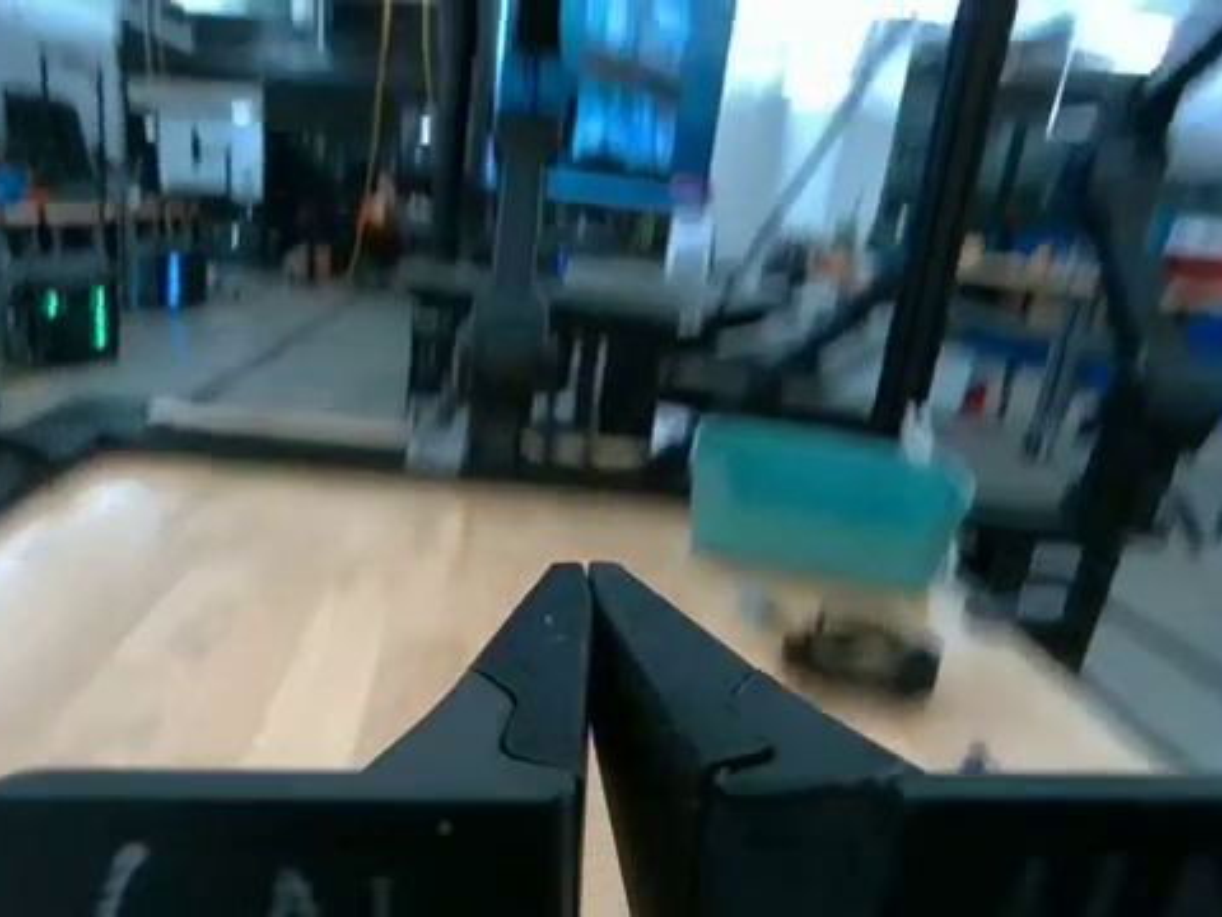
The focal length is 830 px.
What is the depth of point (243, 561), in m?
0.57
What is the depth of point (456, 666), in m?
0.46
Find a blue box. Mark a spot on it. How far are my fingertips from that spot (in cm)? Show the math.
Where the fingertips would meet: at (579, 611), depth ≈ 11.0 cm
Blue box: at (787, 523), depth ≈ 61.2 cm
Ahead = object depth - fingertip depth = 61.2 - 11.0 = 50.2 cm
Right of the fingertips ≈ 20.1 cm
Down from the fingertips ≈ 2.3 cm
Straight-line distance = √(ahead² + right² + down²) = √(50.2² + 20.1² + 2.3²) = 54.1 cm
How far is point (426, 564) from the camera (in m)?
0.59
